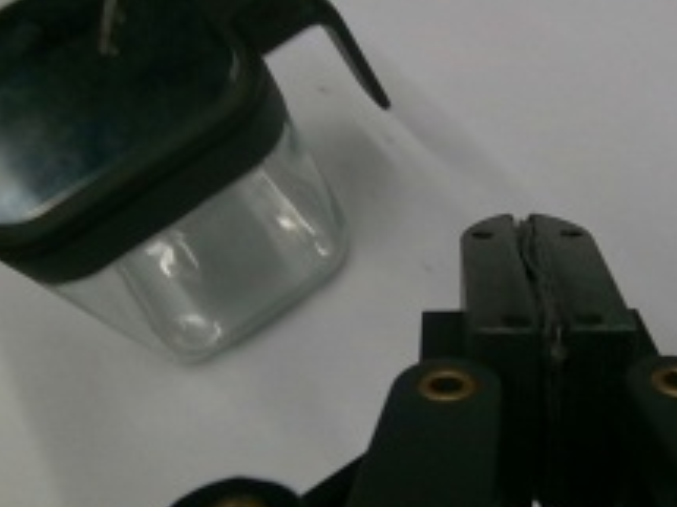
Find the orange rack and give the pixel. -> I can't see the orange rack here.
Do you see a jar anywhere? Yes or no? -> Yes
How far apart, point to point, are the spot at (89, 332) and the spot at (445, 74) in centimeters? -> About 15.1 centimeters.
